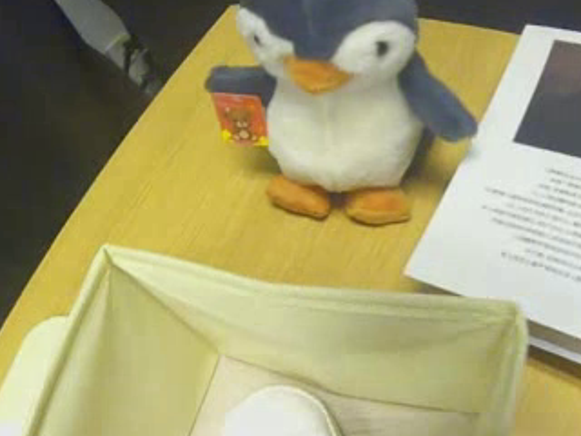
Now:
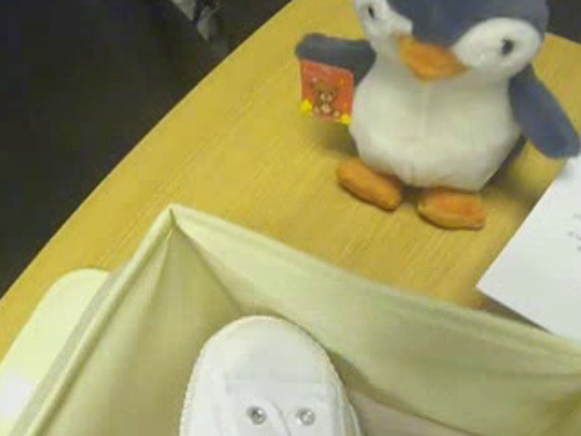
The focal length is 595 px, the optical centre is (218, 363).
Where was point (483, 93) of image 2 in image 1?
[377, 94]
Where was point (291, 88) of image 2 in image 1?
[211, 120]
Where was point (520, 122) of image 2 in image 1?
[417, 114]
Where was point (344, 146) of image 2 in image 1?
[268, 166]
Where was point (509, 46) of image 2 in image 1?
[383, 47]
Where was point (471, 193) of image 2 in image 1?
[391, 188]
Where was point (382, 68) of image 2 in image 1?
[282, 88]
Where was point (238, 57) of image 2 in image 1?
[164, 97]
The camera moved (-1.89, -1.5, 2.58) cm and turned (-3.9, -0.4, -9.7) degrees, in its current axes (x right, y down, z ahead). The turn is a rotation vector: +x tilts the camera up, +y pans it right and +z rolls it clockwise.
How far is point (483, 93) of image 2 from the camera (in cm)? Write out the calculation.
Match in image 1: (377, 94)
Lens distortion: too large to triangulate
Depth ≈ 26.3 cm
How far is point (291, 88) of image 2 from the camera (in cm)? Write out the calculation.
Match in image 1: (211, 120)
Lens distortion: too large to triangulate
Depth ≈ 46.1 cm
